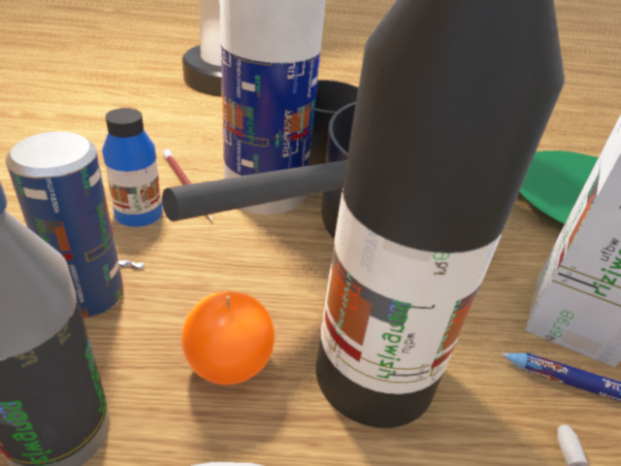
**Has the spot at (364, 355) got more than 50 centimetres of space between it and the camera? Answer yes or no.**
No

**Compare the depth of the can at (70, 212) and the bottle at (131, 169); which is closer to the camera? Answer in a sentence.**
Weighing the can at (70, 212) against the bottle at (131, 169) for camera distance, the nearer is the can.

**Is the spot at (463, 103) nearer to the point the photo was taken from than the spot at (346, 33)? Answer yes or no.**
Yes

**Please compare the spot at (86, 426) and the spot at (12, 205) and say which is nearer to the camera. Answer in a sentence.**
Of the spot at (86, 426) and the spot at (12, 205), the shallower in depth is the spot at (86, 426).

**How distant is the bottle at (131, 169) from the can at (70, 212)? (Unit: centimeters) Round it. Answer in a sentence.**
Measured point to point, the can at (70, 212) and the bottle at (131, 169) are 12 centimetres apart.

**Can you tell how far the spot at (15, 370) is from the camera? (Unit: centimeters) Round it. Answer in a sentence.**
The z-distance from the camera to the spot at (15, 370) is 23 centimetres.

